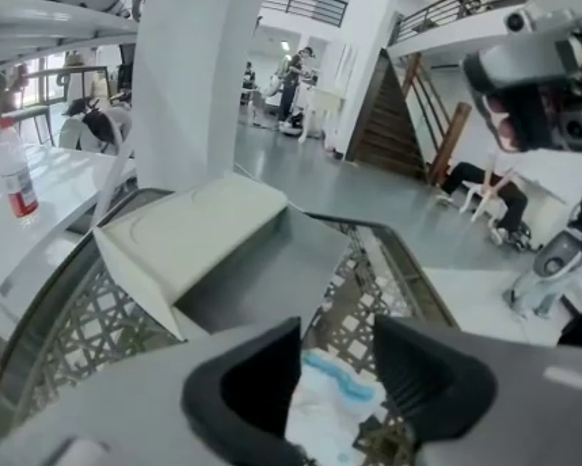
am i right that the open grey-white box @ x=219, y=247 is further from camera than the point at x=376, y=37 no
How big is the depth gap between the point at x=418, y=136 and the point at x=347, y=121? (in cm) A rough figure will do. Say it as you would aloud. fifty-six centimetres
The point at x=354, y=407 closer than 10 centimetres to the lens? no
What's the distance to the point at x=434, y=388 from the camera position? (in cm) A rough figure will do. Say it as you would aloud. six centimetres
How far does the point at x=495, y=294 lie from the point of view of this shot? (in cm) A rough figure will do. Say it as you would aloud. eighty-eight centimetres
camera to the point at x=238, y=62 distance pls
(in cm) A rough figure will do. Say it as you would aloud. forty-three centimetres
